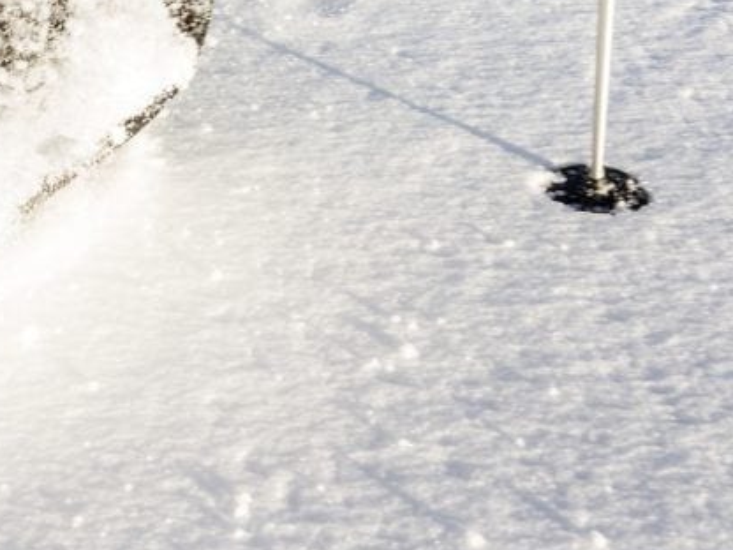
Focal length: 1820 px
the snowshoe deck at (55, 97) camera depth:
1.8 m
sensor-to-pole basket at (596, 191) distance:
1.7 m
viewer distance to the point at (707, 344):
1.5 m
